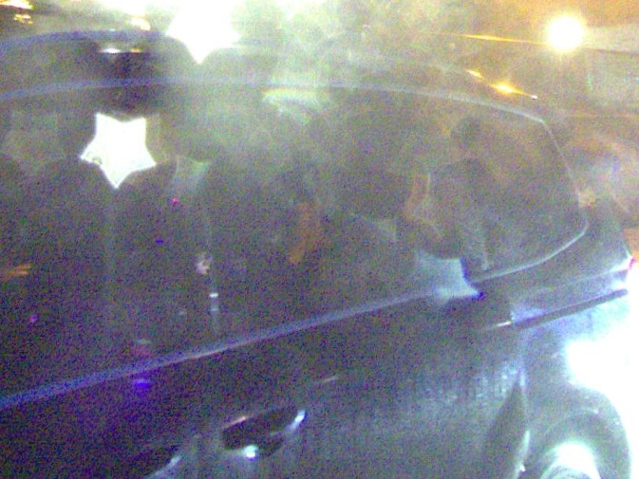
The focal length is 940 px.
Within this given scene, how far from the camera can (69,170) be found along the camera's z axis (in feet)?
6.49

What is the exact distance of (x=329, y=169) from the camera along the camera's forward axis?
235cm

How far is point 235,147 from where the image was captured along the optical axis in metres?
1.96

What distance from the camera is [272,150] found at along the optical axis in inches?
91.5

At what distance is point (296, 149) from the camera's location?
2.18 m
